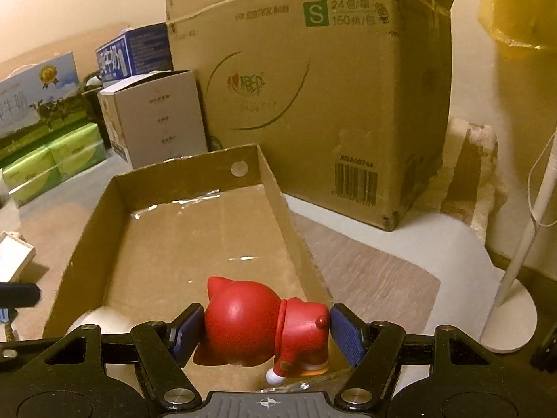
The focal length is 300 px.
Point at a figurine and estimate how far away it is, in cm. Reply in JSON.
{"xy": [251, 326], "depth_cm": 11.8}
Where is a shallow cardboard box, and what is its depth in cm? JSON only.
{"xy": [168, 225], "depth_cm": 38.5}
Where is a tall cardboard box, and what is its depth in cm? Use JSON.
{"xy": [320, 61], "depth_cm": 27.2}
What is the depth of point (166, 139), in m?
0.433
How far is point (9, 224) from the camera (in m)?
0.466
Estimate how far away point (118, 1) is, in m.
1.311
